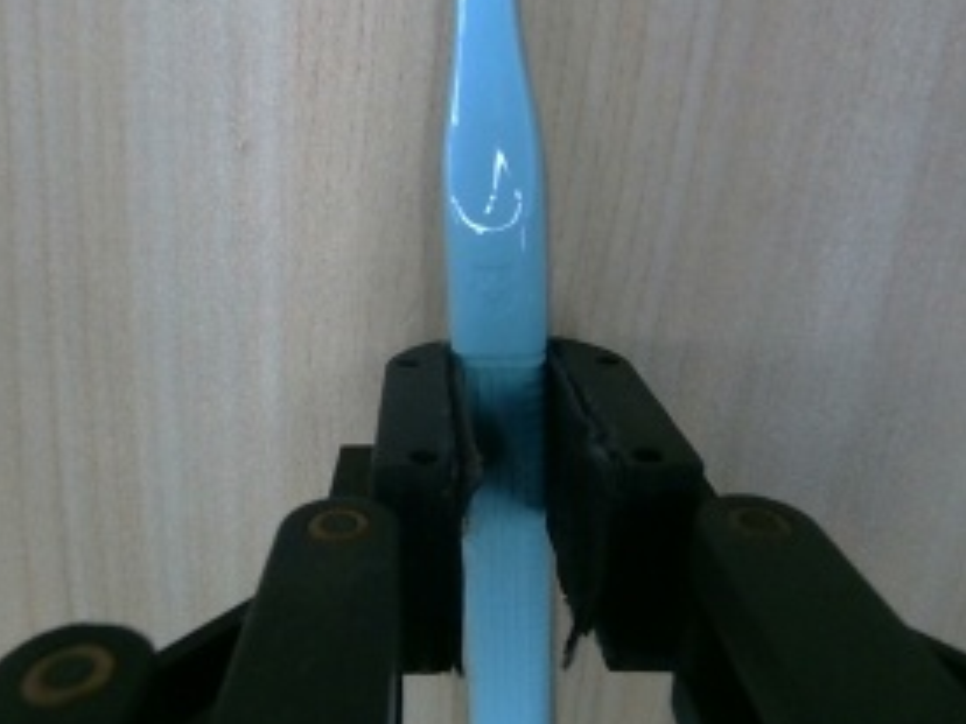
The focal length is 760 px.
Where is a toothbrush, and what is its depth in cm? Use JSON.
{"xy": [495, 166], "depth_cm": 8.5}
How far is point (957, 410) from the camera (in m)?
0.107
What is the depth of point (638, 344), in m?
0.106
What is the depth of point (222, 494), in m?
0.116
